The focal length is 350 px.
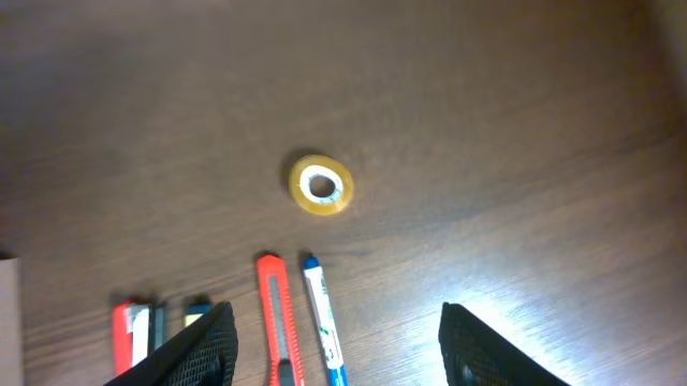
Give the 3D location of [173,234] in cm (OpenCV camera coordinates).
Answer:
(-15.5, 3.9, 32.2)

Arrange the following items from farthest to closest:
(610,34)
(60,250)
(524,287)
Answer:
(610,34)
(524,287)
(60,250)

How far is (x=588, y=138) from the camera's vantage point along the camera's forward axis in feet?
1.20

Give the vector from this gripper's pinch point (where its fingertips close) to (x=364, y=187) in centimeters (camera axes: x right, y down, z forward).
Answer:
(2.4, -3.9, 24.6)

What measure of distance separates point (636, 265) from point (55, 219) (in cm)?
57.4

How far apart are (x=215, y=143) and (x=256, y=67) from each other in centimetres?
8.5

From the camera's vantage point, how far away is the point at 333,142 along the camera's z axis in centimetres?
34.1

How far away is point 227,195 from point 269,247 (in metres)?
0.06

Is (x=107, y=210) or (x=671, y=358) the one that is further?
(x=671, y=358)

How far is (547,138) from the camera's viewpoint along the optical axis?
0.36 metres

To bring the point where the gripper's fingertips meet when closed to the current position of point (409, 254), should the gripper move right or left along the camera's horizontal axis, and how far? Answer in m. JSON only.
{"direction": "right", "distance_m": 0.068}

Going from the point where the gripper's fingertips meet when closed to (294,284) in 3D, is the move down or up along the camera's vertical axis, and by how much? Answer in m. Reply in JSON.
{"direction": "down", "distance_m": 0.053}

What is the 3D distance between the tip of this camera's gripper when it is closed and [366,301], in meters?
0.25

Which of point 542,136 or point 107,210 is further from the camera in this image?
point 542,136

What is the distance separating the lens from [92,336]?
0.31 metres

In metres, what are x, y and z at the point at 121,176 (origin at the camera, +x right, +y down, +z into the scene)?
(-0.203, -0.014, 0.321)

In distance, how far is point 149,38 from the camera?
0.33 m

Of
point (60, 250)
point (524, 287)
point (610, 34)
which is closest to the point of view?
point (60, 250)

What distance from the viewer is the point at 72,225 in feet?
1.03

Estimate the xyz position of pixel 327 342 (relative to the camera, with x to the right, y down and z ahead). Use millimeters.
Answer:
(-11, 137, 316)

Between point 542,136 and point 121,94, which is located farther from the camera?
point 542,136

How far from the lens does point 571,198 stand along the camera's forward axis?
36.0cm

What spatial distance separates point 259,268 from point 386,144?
17.1 cm

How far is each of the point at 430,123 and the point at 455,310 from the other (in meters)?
0.29

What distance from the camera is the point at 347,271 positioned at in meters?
0.33

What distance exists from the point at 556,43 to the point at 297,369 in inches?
16.72

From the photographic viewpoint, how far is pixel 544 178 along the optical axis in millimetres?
359
